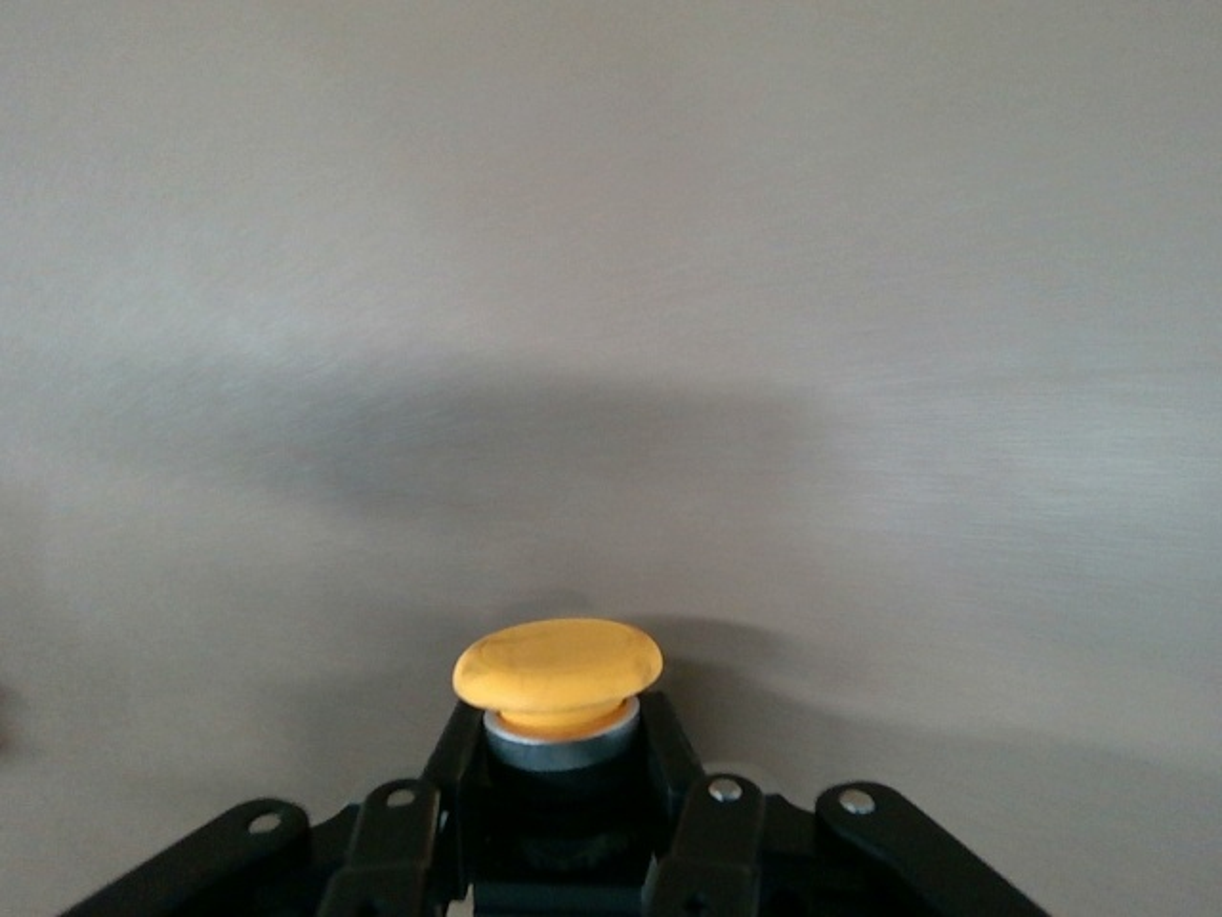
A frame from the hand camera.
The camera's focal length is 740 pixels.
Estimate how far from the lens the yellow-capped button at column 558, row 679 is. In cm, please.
13.2 cm
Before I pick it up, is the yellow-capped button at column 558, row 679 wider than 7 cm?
No
